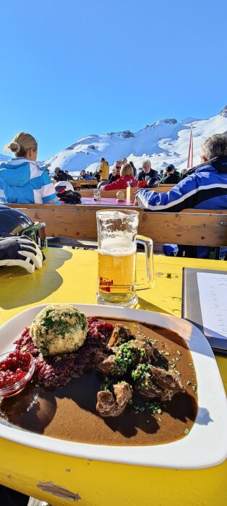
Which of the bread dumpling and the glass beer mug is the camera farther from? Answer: The glass beer mug.
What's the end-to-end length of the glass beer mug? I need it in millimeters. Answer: 182 millimeters.
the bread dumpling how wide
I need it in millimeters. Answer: 70 millimeters.
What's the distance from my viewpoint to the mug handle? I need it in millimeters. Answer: 605 millimeters.
